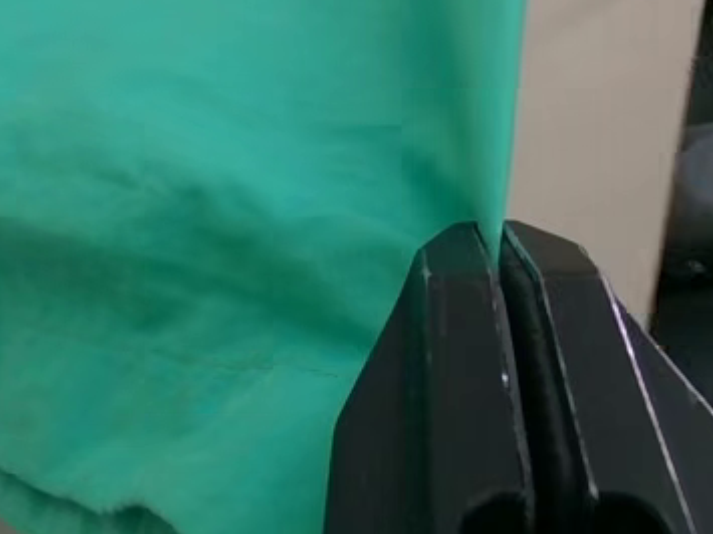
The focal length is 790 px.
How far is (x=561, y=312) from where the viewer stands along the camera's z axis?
0.232 ft

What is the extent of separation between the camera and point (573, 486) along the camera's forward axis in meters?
0.06

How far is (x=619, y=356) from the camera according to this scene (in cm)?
6.7

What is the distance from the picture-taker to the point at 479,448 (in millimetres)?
61

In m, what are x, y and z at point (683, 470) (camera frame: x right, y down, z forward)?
(0.025, 0.015, 0.060)

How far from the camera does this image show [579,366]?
2.60 inches

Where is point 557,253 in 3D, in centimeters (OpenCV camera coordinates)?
(2.0, -0.1, 7.9)

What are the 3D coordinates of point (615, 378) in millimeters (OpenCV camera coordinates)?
(21, 9, 66)

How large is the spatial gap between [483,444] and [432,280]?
0.02 m

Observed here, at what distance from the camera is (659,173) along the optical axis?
0.917 ft

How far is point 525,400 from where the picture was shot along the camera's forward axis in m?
0.07

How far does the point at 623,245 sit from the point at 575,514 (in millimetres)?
213

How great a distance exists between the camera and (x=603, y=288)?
0.07 metres

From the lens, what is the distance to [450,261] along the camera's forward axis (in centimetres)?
8.0

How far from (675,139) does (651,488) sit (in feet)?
0.85
